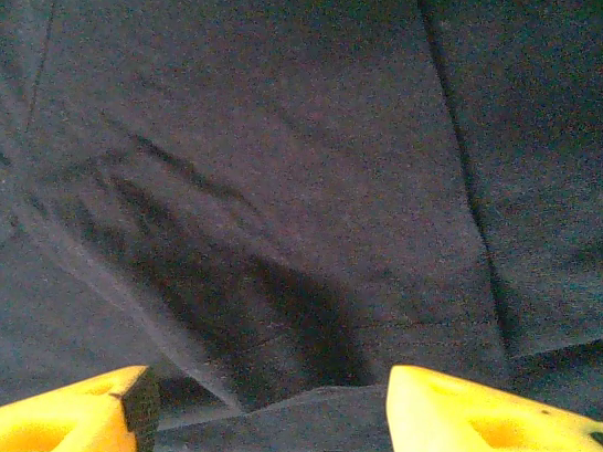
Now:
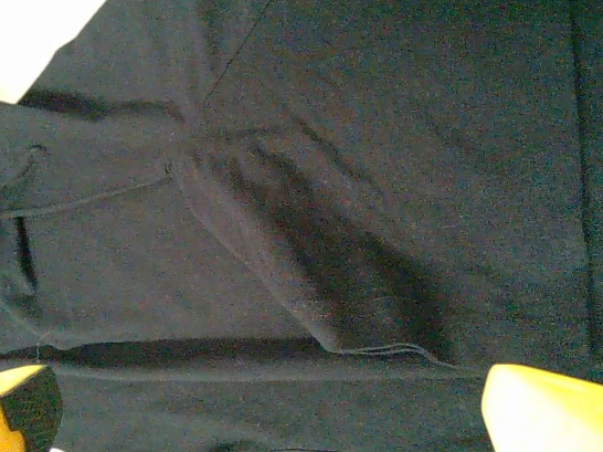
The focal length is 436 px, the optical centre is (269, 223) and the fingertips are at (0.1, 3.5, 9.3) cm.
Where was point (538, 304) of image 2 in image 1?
[444, 303]
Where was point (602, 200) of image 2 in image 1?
[486, 178]
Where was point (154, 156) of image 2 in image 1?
out of view
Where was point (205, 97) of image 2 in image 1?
[24, 130]
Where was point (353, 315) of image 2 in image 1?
[254, 368]
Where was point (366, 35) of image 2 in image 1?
[185, 24]
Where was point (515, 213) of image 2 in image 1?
[400, 206]
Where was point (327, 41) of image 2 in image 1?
[143, 39]
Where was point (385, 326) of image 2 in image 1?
[291, 372]
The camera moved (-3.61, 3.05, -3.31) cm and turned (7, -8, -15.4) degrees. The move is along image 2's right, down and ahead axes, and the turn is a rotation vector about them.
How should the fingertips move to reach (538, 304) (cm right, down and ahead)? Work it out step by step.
Match in image 1: (444, 303)
Lens distortion: small
Corrected for the turn = (444, 303) rotated by (-7, 8, 15.4) degrees = (488, 424)
Shift in y = 424 − 304 = 120 px
Pixels from centre = 424 − 223 = 201 px
Depth = (focal length × move down − pixels from centre × move ahead) / shift = (436 × 3.05 − 201 × (-3.31)) / 120 = (1329.8 − (-665.31)) / 120 = 1995.11 / 120 = 16.6 cm
Right of the camera = (x − centre x) × depth / focal length = (538 − 269) × 16.6 / 436 = 10.2 cm
Down from the camera = (y − centre y) × depth / focal length = (304 − 223) × 16.6 / 436 = 3.1 cm
From the fingertips = (right, down, depth) − fingertips = (10.2, 3.1, 16.6) − (0.1, 3.5, 9.3) = (10.1, -0.4, 7.3) cm
Between the fingers? no
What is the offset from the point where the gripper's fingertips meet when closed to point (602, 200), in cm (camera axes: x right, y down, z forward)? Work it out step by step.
Match in image 1: (486, 178)
Lens distortion: small
Corrected for the turn = (486, 178) rotated by (-7, 8, 15.4) degrees = (566, 302)
Shift in y = 302 − 200 = 102 px
Pixels from centre = 302 − 223 = 79 px
Depth = (focal length × move down − pixels from centre × move ahead) / shift = (436 × 3.05 − 79 × (-3.31)) / 102 = (1329.8 − (-261.49)) / 102 = 1591.29 / 102 = 15.6 cm
Right of the camera ≈ 12.1 cm
Down from the camera ≈ -0.8 cm
From the fingertips = (right, down, depth) − fingertips = (12.1, -0.8, 15.6) − (0.1, 3.5, 9.3) = (12.0, -4.3, 6.3) cm
Between the fingers? no
